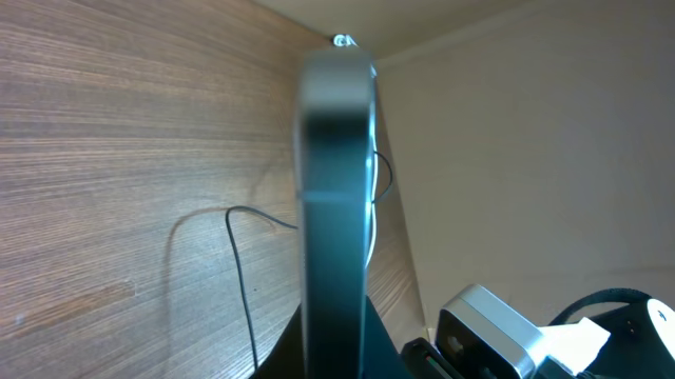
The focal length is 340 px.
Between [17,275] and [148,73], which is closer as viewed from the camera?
[17,275]

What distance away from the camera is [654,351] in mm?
170

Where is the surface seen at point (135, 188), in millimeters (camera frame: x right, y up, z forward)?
(-209, 2, 351)

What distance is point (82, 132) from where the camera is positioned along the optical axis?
318 mm

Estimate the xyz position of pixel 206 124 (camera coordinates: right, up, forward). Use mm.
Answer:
(-171, 85, 441)

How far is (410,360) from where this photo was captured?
195 millimetres

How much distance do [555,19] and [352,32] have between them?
0.442m

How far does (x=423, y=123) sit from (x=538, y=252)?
0.423 meters

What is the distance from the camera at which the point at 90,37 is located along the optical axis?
0.338 m

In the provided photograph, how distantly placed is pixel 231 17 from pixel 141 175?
295 millimetres

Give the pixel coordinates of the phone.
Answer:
(338, 211)

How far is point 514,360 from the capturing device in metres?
0.136

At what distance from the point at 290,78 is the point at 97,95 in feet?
1.117

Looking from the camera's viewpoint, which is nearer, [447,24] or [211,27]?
[211,27]

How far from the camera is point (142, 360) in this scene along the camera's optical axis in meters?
0.329

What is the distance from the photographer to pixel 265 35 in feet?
1.893

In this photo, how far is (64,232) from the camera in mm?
293

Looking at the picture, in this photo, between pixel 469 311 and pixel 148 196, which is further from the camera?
pixel 148 196
